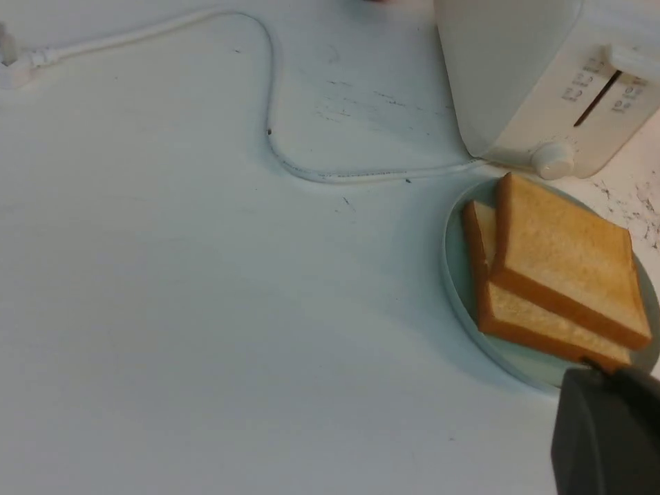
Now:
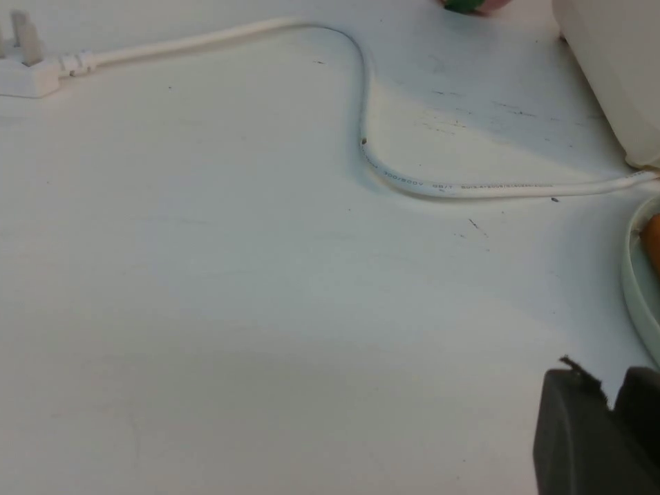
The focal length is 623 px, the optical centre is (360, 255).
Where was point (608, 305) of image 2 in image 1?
[428, 263]
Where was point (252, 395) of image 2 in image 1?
[185, 324]
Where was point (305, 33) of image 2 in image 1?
[226, 21]
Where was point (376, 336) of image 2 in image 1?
[268, 285]
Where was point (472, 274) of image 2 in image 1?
[338, 240]
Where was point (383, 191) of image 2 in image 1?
[280, 173]
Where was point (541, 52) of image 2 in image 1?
[422, 40]
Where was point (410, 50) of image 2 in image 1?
[312, 39]
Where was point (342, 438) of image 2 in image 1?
[241, 351]
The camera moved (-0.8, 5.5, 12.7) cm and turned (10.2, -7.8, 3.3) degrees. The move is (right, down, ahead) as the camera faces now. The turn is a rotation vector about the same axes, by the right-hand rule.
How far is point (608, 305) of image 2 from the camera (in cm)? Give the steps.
Same point in image 1: (428, 263)
Lens distortion: small
Without the rotation = (428, 263) rotated by (-10.2, 7.8, -3.3) degrees = (522, 370)
Shift in x = 522 - 608 = -86 px
Pixels from centre = 522 - 360 = 162 px
Depth = (focal length * move right - pixels from centre * move ahead) / shift = (623 * (-0.8) - 162 * 12.7) / (-86) = (-498.4 - 2057.4) / (-86) = -2555.8 / (-86) = 29.7 cm
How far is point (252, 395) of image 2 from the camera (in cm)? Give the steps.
Same point in image 1: (185, 324)
Lens distortion: small
Without the rotation = (185, 324) rotated by (-10.2, 7.8, -3.3) degrees = (277, 444)
Shift in y = 444 - 395 = 49 px
Pixels from centre = 444 - 255 = 189 px
Depth = (focal length * move down - pixels from centre * move ahead) / shift = (623 * 5.5 - 189 * 12.7) / 49 = (3426.5 - 2400.3) / 49 = 1026.2 / 49 = 20.9 cm
